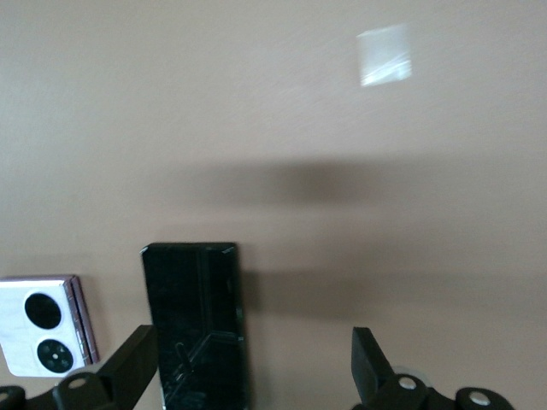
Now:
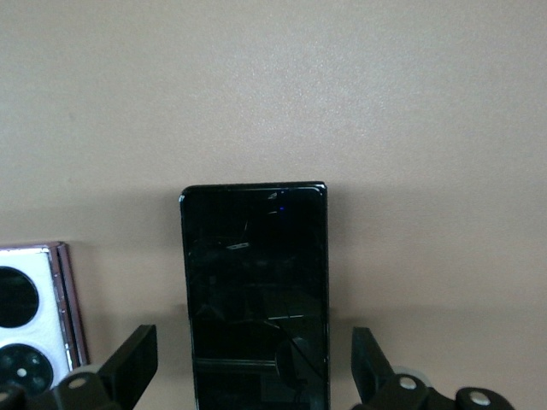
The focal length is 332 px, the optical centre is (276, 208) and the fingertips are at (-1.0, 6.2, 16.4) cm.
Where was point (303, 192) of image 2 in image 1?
[216, 253]
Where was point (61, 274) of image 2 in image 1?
[74, 297]
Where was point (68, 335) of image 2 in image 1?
[81, 335]
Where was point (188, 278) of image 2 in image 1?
[150, 305]
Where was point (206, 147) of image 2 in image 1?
[159, 217]
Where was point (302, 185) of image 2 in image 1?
[217, 245]
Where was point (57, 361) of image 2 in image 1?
[75, 351]
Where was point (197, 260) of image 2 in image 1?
[154, 293]
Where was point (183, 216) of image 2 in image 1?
[144, 265]
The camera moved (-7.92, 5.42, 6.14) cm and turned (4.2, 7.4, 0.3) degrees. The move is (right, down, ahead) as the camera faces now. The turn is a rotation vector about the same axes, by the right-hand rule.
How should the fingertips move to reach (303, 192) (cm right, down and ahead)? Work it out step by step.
In image 1: (216, 253)
Lens distortion: small
With the camera's turn undone = (216, 253) rotated by (-4.2, -7.4, -0.3) degrees = (170, 280)
Parallax in x = 170 - 303 = -133 px
Pixels from centre = 170 - 276 = -106 px
Depth = (focal length · move right - pixels from centre · move ahead) / parallax = (332 · (-7.92) - (-106) · 6.14) / (-133) = (-2629.44 - (-650.84)) / (-133) = -1978.6 / (-133) = 14.9 cm
Right of the camera = (x - centre x) · depth / focal length = (303 - 276) · 14.9 / 332 = 1.2 cm
Down from the camera = (y - centre y) · depth / focal length = (192 - 208) · 14.9 / 332 = -0.7 cm
Offset = (right, down, depth) - fingertips = (1.2, -0.7, 14.9) - (-1.0, 6.2, 16.4) = (2.2, -6.9, -1.5) cm
Between the fingers? no
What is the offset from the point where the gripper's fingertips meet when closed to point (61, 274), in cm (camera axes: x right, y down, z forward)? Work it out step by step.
In image 1: (74, 297)
Lens distortion: small
With the camera's turn undone = (74, 297) rotated by (-4.2, -7.4, -0.3) degrees = (4, 335)
Parallax in y = 335 - 274 = 61 px
Pixels from centre = 335 - 208 = 127 px
Depth = (focal length · move down - pixels from centre · move ahead) / parallax = (332 · 5.42 - 127 · 6.14) / 61 = (1799.44 - 779.78) / 61 = 1019.66 / 61 = 16.7 cm
Right of the camera = (x - centre x) · depth / focal length = (61 - 276) · 16.7 / 332 = -10.8 cm
Down from the camera = (y - centre y) · depth / focal length = (274 - 208) · 16.7 / 332 = 3.3 cm
Offset = (right, down, depth) - fingertips = (-10.8, 3.3, 16.7) - (-1.0, 6.2, 16.4) = (-9.8, -2.9, 0.3) cm
Between the fingers? no
